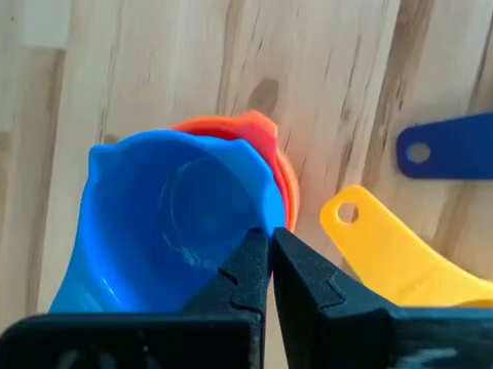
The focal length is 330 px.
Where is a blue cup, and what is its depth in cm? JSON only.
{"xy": [181, 191], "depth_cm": 13.6}
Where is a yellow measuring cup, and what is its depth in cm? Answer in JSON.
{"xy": [400, 267], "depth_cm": 15.2}
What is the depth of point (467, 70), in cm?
17.2
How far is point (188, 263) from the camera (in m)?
0.136
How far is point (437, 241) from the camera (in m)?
0.182
